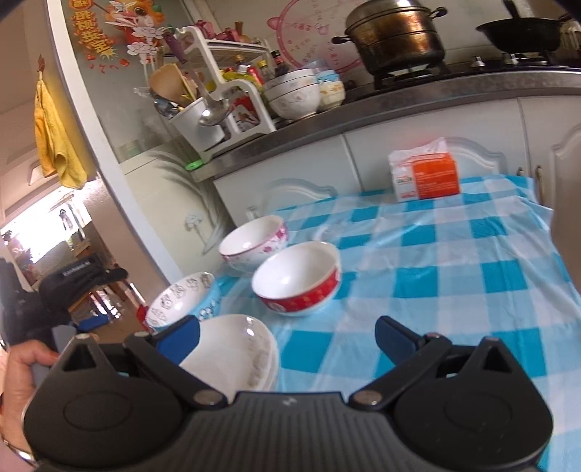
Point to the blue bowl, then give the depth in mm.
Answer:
(181,301), 404 mm

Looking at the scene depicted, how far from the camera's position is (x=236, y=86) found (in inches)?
21.27

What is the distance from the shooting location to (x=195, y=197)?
772 mm

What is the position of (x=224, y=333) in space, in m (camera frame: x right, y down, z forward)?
(-0.075, 0.090, 0.297)

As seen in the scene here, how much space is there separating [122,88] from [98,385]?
2.692 feet

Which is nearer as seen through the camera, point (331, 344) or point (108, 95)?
point (331, 344)

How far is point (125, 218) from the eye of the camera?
0.557 m

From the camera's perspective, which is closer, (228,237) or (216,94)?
(228,237)

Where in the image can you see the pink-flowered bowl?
[254, 243]

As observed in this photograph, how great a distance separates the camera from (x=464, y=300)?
23.8 cm

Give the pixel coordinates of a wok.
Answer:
(523, 28)

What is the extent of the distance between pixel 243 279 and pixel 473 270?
0.356m

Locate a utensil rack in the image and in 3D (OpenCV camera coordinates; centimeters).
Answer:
(211, 64), at (-18.4, -45.0, 50.8)

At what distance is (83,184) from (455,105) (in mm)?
866

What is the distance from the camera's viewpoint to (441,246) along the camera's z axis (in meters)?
0.325

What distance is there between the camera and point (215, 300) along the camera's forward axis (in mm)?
340

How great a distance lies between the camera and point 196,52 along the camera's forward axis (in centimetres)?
49.7

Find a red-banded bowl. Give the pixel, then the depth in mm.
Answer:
(296, 279), 365 mm

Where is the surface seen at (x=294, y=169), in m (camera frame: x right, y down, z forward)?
(0.013, -0.198, 0.613)

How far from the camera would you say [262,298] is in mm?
300

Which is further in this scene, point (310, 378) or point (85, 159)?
point (85, 159)

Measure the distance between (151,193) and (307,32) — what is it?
81.8 cm

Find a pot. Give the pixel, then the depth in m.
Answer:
(395, 32), 0.446 m
